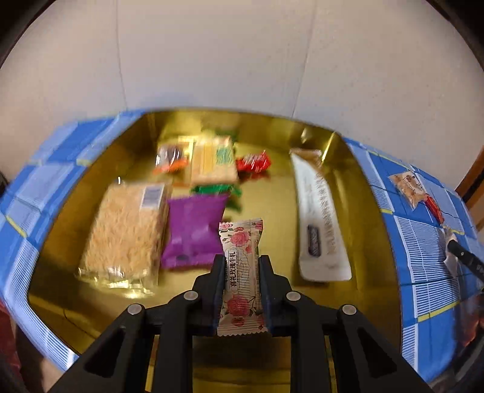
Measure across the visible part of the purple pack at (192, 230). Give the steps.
Physical size ~ 3.7 cm
Edge pixels: (169, 228), (218, 233)
Size in pixels = sqrt((218 - 169)**2 + (233 - 228)**2) = 49 px
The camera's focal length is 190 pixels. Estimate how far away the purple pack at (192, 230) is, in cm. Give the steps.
Depth = focal length * physical size / size in pixels = 190 * 3.7 / 49 = 14.3 cm
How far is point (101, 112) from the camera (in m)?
0.335
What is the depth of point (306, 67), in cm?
25.0
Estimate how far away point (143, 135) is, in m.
0.218
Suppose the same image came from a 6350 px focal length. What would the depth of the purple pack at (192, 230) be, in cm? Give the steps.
Depth = focal length * physical size / size in pixels = 6350 * 3.7 / 49 = 479.5 cm
